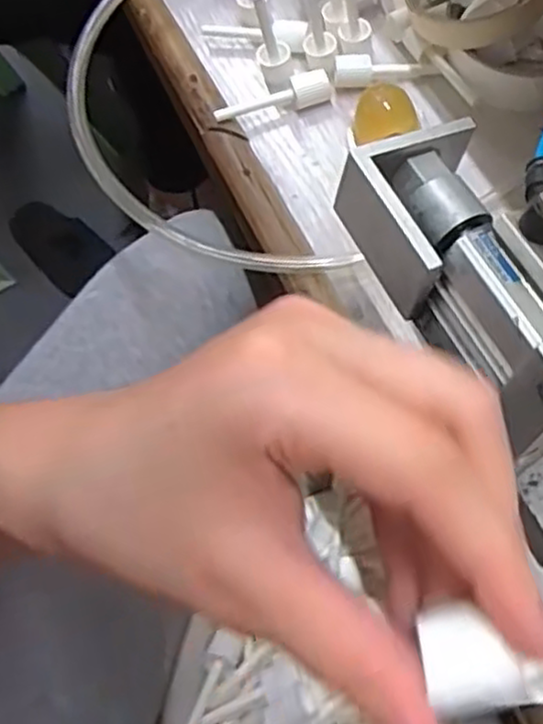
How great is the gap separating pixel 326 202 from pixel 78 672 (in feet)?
0.860

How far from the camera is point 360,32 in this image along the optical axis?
38.2 cm

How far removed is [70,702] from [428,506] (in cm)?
33.0

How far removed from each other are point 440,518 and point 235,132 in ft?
0.940

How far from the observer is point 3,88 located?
4.554 feet

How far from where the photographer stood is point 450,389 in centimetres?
16.7

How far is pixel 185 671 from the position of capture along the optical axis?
1.592 ft

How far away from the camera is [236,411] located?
6.42 inches

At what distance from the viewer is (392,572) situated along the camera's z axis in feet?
0.648

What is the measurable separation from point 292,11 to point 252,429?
0.347 meters

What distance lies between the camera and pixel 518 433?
244 millimetres

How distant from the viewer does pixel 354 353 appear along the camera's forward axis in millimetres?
171

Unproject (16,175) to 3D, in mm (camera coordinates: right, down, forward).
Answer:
(-506, -391, 1554)

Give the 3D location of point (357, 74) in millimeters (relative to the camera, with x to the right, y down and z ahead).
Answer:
(46, -160, 383)

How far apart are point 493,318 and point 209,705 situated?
1.022 feet

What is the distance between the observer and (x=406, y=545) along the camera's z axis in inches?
7.82

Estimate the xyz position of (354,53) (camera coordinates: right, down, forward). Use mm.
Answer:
(45, -173, 383)

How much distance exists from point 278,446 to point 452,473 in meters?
0.037
